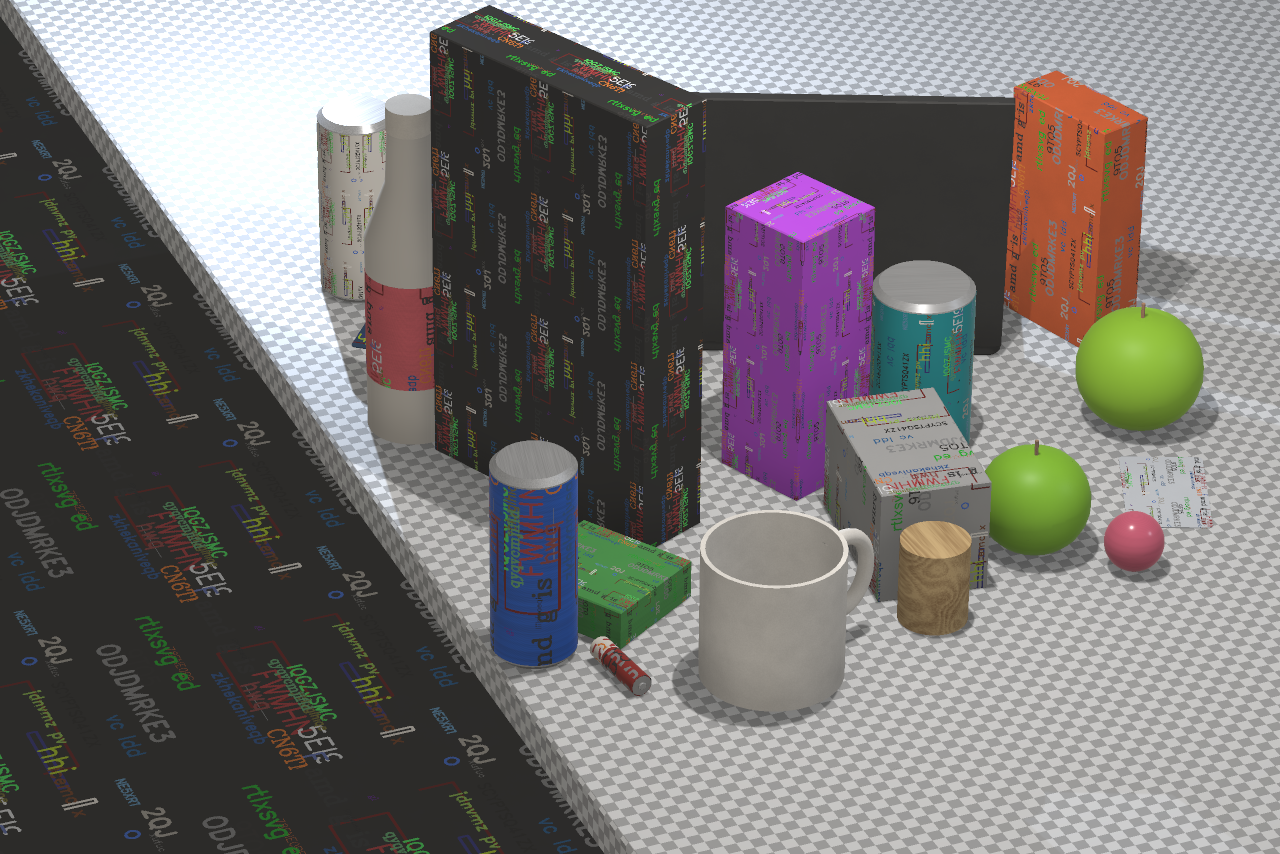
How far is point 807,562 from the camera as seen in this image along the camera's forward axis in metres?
3.262

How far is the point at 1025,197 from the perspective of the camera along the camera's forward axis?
141.43 inches

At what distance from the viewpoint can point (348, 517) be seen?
4.799 meters

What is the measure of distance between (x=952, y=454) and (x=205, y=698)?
4.450 feet

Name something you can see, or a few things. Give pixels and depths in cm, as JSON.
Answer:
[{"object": "cylinder", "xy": [933, 578], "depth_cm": 327.5}, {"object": "box", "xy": [903, 477], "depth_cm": 330.6}]

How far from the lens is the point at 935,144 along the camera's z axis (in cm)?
347.8

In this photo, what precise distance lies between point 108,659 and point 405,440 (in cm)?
116.9

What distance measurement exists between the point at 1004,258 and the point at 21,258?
1.866 m

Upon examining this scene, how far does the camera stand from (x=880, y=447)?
333.7 centimetres

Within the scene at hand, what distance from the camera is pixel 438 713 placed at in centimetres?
453.1

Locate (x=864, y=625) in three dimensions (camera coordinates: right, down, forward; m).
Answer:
(0.137, 0.121, 3.305)

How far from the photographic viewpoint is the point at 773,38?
13.103 ft

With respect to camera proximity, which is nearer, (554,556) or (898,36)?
(554,556)

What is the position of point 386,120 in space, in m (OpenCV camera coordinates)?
(-0.159, -0.193, 3.394)

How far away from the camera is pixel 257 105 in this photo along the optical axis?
3895mm

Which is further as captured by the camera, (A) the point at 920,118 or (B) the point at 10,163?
(B) the point at 10,163

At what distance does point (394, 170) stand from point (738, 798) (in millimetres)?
506

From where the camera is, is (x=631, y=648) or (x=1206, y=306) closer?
(x=631, y=648)
